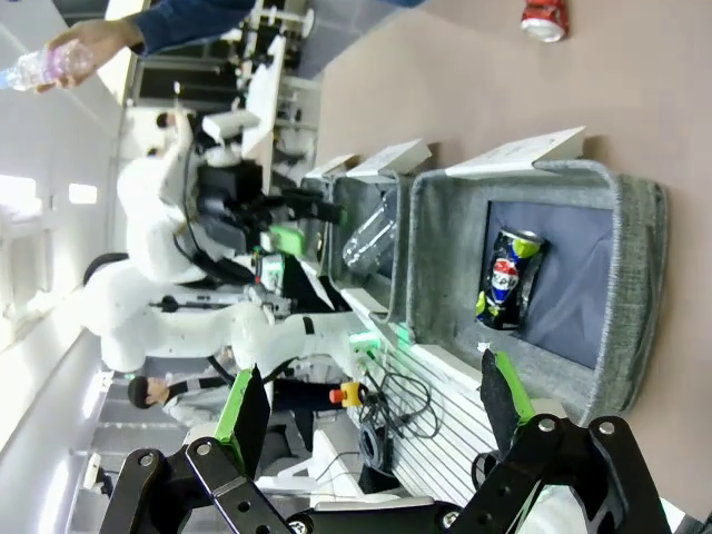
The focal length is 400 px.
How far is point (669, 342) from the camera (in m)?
0.27
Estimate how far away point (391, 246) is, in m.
0.71
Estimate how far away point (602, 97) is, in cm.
32.6
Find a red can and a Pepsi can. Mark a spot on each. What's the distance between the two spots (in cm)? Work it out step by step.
Red can: pixel (545, 19), depth ~ 33.6 cm
Pepsi can: pixel (503, 299), depth ~ 41.2 cm
Gap in the image plane ~ 30.2 cm
Depth gap = 41.2 - 33.6 = 7.6 cm
Distance = sqrt(gap in the image plane**2 + depth gap**2) = sqrt(30.2**2 + 7.6**2) = 31.1 cm
